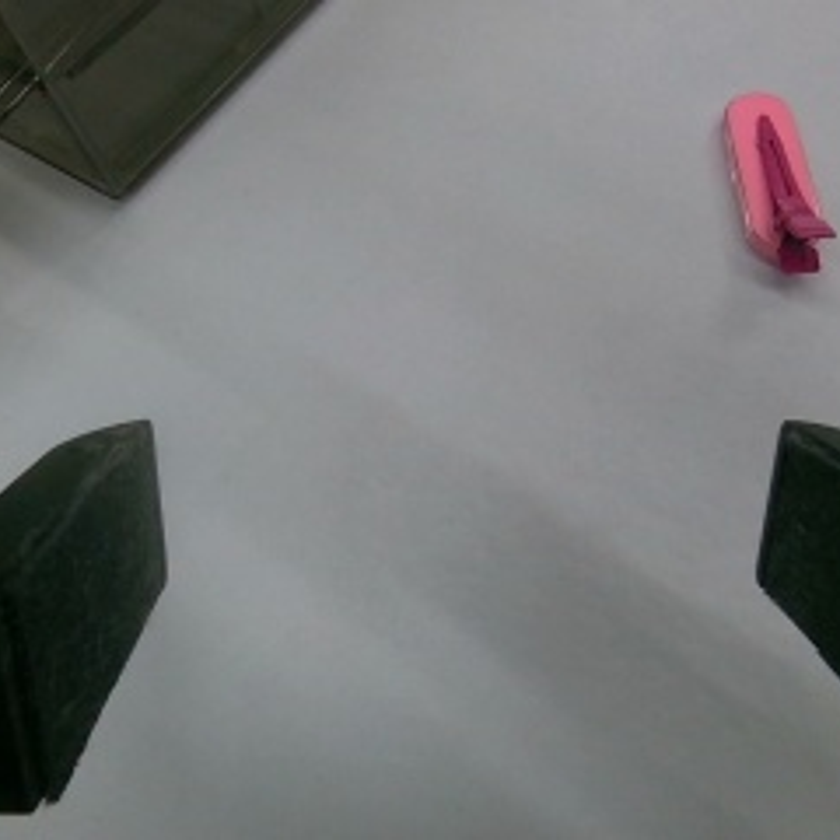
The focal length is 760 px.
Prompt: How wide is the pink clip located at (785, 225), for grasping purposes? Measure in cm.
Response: 1.6 centimeters

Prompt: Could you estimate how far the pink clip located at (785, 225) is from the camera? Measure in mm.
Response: 152 millimeters

